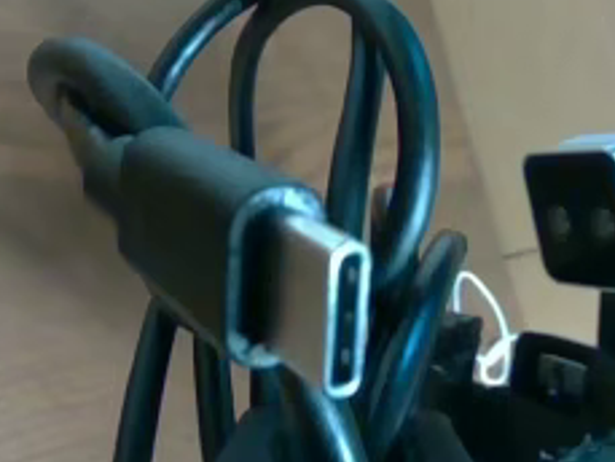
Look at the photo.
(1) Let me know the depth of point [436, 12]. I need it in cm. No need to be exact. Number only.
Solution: 93
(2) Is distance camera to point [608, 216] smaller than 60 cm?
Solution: Yep.
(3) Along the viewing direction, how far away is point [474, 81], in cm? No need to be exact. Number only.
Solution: 91
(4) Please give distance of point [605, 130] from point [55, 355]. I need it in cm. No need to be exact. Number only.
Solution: 61
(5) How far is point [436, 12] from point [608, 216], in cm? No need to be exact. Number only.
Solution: 74
